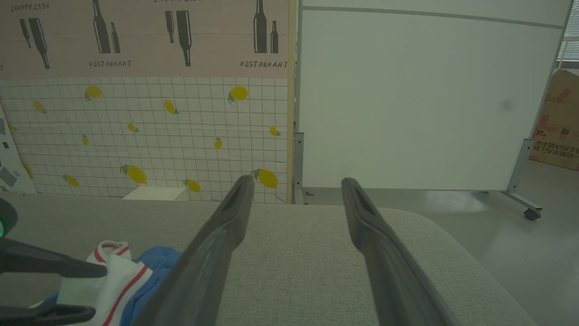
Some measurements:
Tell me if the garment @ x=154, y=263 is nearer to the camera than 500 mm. Yes
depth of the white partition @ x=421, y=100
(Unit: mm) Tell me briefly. It's about 984 mm away.
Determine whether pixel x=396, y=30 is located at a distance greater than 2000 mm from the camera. No
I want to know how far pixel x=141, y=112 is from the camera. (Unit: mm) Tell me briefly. Roughly 882 mm.
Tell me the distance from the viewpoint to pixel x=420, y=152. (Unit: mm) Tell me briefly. I'd say 1065 mm.
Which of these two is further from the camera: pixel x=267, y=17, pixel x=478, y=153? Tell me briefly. Pixel x=478, y=153, by depth.
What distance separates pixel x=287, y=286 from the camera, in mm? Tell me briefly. I'd estimate 267 mm.
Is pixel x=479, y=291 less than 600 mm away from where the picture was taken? Yes
